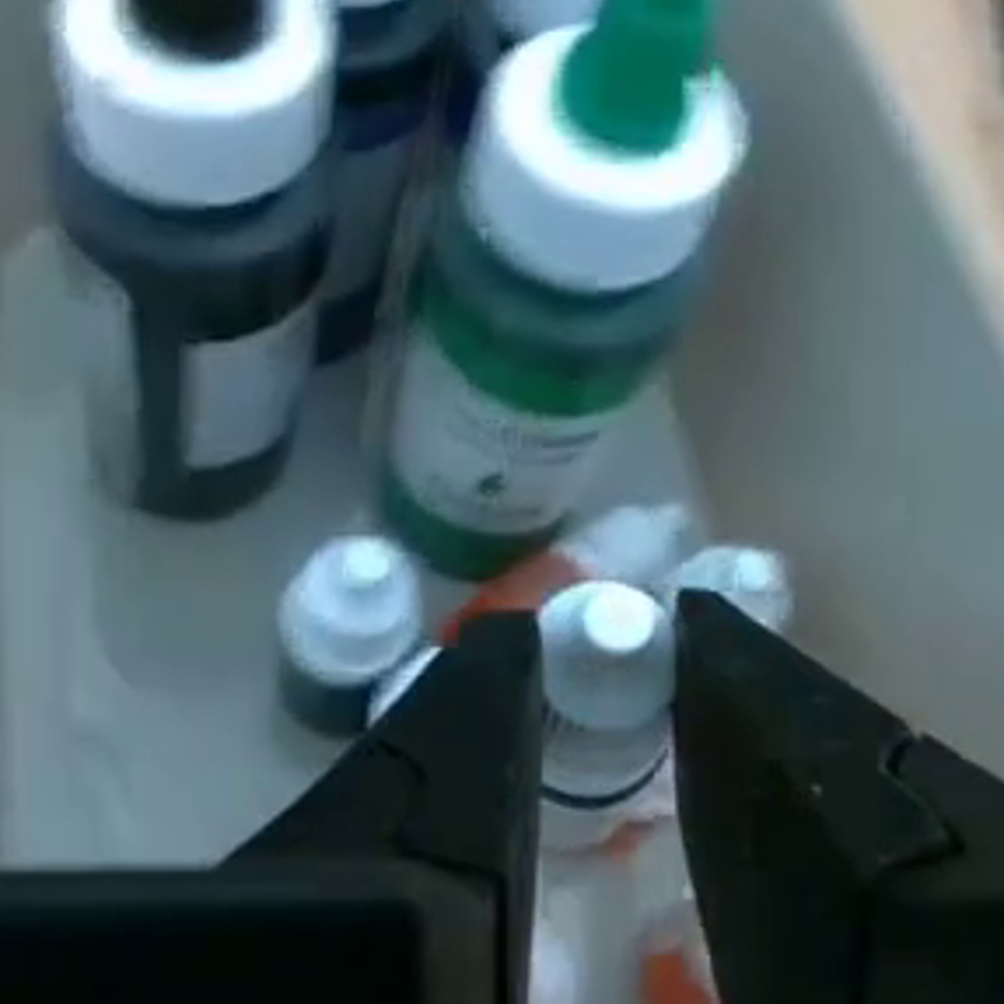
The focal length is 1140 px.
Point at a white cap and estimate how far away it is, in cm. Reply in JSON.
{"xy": [194, 134], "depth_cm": 11.5}
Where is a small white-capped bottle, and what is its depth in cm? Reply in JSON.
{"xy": [606, 627], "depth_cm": 9.9}
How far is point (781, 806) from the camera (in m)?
0.07
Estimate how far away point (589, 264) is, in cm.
12.4
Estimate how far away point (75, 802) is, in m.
0.17
